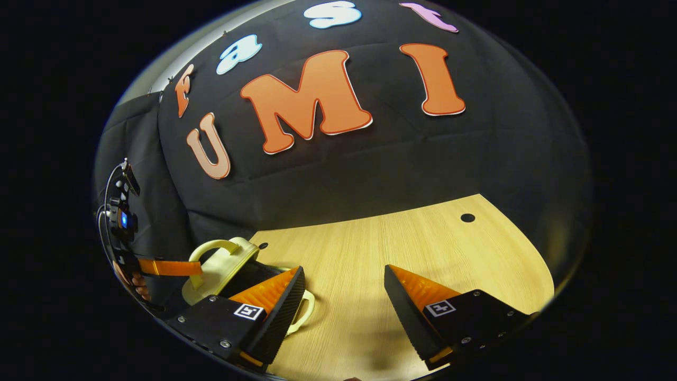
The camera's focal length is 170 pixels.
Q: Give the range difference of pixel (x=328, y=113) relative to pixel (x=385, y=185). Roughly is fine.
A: About -134mm
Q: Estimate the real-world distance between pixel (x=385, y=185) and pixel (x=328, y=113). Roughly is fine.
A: About 319mm
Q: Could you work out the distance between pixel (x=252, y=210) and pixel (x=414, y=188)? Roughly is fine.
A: About 675mm
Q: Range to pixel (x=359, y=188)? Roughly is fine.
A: About 575mm
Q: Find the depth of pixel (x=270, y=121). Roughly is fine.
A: About 449mm
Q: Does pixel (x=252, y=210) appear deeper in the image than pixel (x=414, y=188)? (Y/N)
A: Y
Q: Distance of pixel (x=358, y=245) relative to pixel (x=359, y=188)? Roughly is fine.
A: About 219mm
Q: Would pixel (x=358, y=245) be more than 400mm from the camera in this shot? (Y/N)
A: Y
